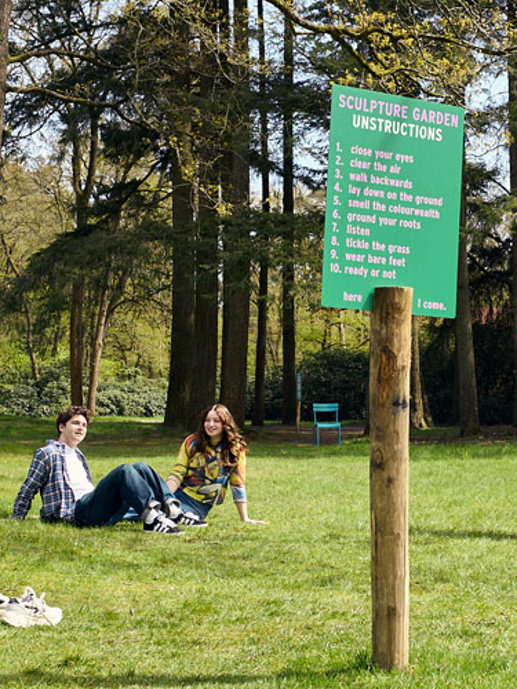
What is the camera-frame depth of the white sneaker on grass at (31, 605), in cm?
555.5
